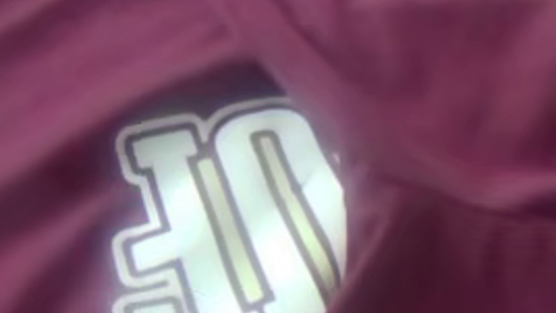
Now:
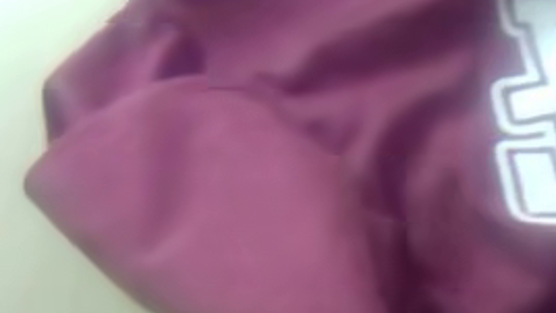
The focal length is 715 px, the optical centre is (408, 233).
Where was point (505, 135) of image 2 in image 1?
[125, 291]
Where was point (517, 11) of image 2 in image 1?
[138, 156]
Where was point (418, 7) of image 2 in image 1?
[36, 170]
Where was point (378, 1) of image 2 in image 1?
out of view
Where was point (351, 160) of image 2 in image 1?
out of view
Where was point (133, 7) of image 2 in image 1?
out of view
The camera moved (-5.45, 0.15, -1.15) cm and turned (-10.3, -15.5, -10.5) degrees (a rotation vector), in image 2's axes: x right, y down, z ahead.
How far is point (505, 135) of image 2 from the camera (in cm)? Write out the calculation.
Same point in image 1: (125, 291)
Lens distortion: too large to triangulate
Depth by eye ≈ 21.5 cm
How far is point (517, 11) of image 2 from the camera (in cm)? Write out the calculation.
Same point in image 1: (138, 156)
Lens distortion: too large to triangulate
Depth by eye ≈ 23.3 cm
